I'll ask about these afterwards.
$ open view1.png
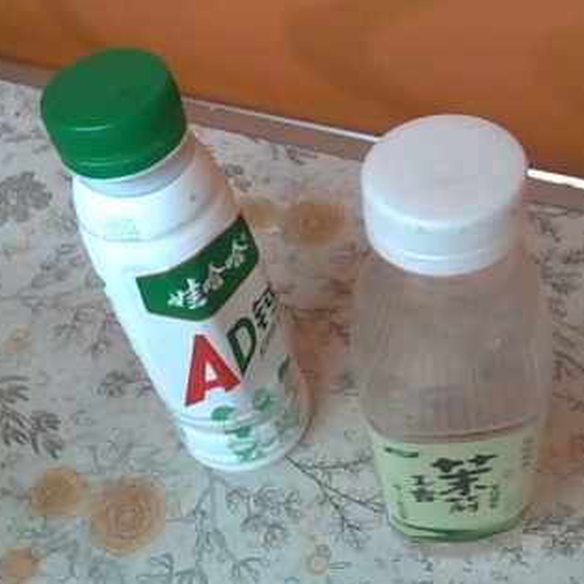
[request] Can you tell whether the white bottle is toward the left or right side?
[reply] Left
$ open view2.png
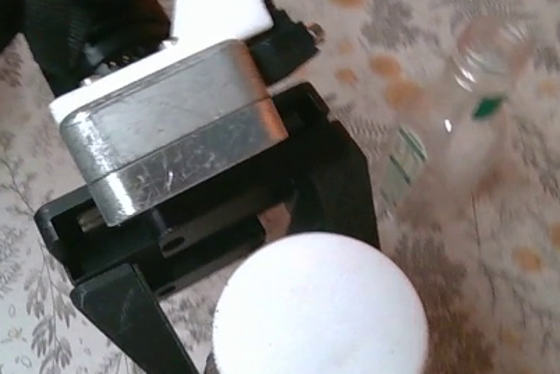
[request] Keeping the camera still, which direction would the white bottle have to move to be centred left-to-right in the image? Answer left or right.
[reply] Left
